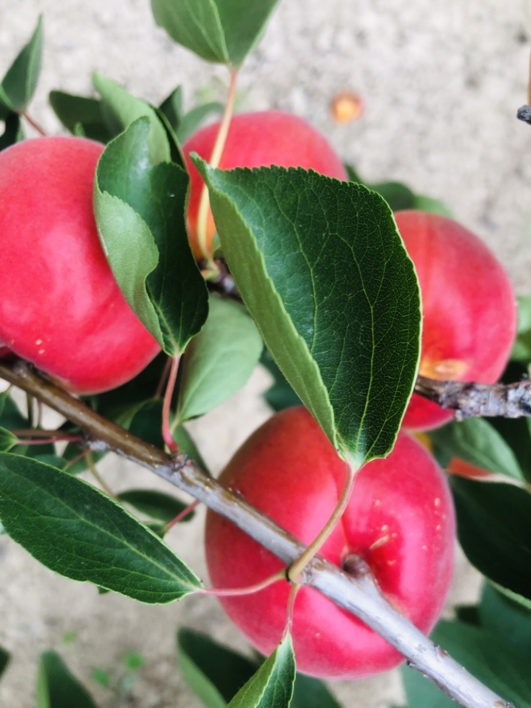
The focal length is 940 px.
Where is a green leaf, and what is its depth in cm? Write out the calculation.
Location: (326, 296)
Edge pixels: (265, 168), (392, 444)
Size in pixels = sqrt((392 - 265)^2 + (444 - 168)^2) = 304 px
Actual size: about 4.6 cm
Depth = focal length * actual size / size in pixels = 940 * 4.6 / 304 = 14.2 cm
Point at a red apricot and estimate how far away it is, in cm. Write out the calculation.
Location: (367, 531)
Edge pixels: (250, 437), (424, 631)
Size in pixels = sqrt((424 - 250)^2 + (631 - 437)^2) = 261 px
Actual size: about 5.1 cm
Depth = focal length * actual size / size in pixels = 940 * 5.1 / 261 = 18.4 cm
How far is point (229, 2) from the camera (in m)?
0.179
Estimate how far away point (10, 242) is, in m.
0.163
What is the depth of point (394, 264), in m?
0.141
